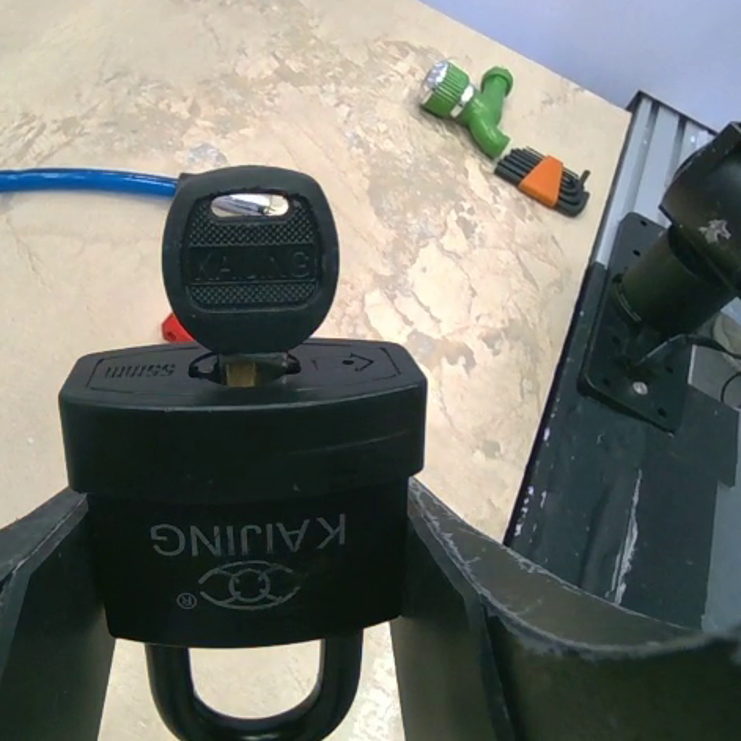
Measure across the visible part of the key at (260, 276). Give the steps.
Actual size ≈ 2.4 cm
Edge pixels: (164, 276), (335, 276)
Size in pixels = 335 - 164 = 171 px
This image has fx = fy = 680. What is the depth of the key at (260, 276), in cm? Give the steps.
Depth = focal length × actual size / size in pixels = 680 × 2.4 / 171 = 9.5 cm
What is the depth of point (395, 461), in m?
0.105
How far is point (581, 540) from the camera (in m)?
0.376
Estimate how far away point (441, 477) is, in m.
0.381
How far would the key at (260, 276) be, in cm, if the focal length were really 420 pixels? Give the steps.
Depth = focal length × actual size / size in pixels = 420 × 2.4 / 171 = 5.9 cm
